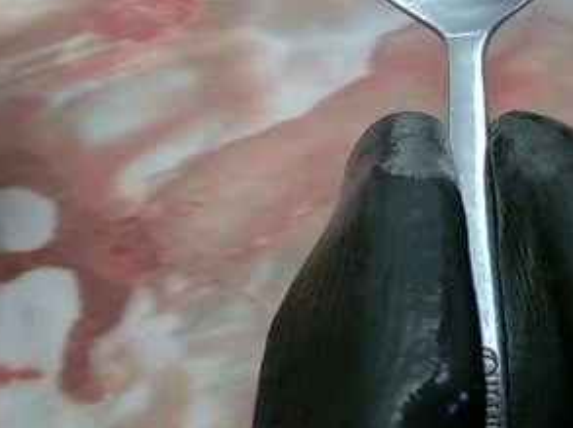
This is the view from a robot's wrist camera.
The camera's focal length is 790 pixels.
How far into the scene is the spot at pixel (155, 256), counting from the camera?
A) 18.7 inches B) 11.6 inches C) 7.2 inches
C) 7.2 inches
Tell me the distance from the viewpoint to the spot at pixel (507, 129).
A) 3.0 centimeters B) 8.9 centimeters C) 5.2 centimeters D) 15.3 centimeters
B) 8.9 centimeters
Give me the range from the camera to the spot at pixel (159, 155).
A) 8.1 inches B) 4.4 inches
A) 8.1 inches
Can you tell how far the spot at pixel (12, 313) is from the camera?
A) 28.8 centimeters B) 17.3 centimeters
B) 17.3 centimeters
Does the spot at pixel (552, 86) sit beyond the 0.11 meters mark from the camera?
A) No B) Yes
B) Yes
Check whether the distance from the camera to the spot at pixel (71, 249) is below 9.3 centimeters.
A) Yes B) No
B) No
